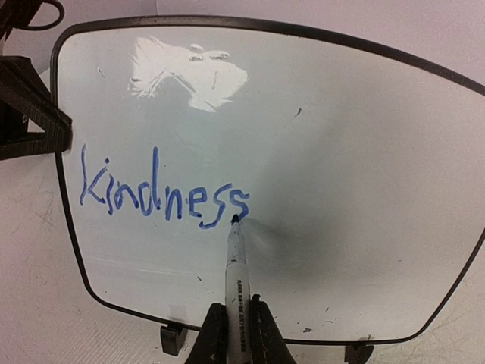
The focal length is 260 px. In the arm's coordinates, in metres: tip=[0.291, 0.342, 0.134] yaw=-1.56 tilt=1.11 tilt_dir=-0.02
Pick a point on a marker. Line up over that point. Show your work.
Marker: pixel (238, 295)
Where the gripper would land: (242, 314)
Gap right in the picture ≈ -0.002 m
Gap up in the picture ≈ 0.006 m
Picture right, in the arm's axes = (cos(yaw), sin(yaw)) = (cos(-1.56), sin(-1.56)) = (0.011, -1.000)
Picture up, in the arm's axes = (-sin(yaw), cos(yaw)) = (1.000, 0.011)
Move = gap right · picture right + gap up · picture up = -0.002 · (0.011, -1.000) + 0.006 · (1.000, 0.011) = (0.006, 0.002) m
New position = tip + move = (0.291, 0.342) + (0.006, 0.002) = (0.297, 0.344) m
Length of the move = √(0.006² + 0.002²) = 0.006 m
Lined up before the move (within 0.02 m)? 0.006 < 0.02, so yes
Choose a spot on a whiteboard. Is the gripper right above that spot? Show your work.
Whiteboard: pixel (341, 140)
Where the gripper would land: (242, 314)
Gap right in the picture ≈ 0.046 m
Gap up in the picture ≈ 0.069 m
Picture right, in the arm's axes = (cos(yaw), sin(yaw)) = (cos(-1.56), sin(-1.56)) = (0.011, -1.000)
Picture up, in the arm's axes = (-sin(yaw), cos(yaw)) = (1.000, 0.011)
Move = gap right · picture right + gap up · picture up = 0.046 · (0.011, -1.000) + 0.069 · (1.000, 0.011) = (0.070, -0.045) m
New position = tip + move = (0.291, 0.342) + (0.070, -0.045) = (0.361, 0.297) m
Length of the move = √(0.070² + (-0.045)²) = 0.083 m
Lined up (within 0.02 m)? 0.083 ≥ 0.02, so no
